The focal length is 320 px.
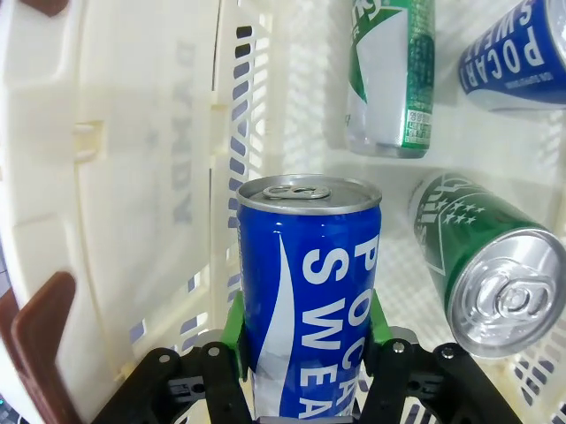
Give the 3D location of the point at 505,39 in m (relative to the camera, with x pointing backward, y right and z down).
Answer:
(-0.096, 0.094, -0.075)

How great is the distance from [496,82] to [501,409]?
141 millimetres

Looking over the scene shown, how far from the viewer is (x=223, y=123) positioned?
5.92 inches

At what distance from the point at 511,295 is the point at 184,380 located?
4.43 inches

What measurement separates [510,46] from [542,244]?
0.080m

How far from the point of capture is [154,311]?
11.9 centimetres

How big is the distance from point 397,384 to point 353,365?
3.4cm

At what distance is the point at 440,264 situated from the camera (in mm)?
109

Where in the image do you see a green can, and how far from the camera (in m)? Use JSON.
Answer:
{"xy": [482, 266], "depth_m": 0.089}

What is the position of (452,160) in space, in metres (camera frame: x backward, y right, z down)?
(-0.198, 0.117, -0.039)

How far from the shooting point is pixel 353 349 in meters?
0.110

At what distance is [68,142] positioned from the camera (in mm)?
67

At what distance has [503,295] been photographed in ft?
0.289

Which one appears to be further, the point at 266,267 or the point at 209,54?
the point at 209,54

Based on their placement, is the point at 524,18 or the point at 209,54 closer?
the point at 524,18

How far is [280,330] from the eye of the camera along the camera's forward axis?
104 millimetres

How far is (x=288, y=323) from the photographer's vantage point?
10.2cm

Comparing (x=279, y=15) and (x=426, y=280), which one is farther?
(x=426, y=280)
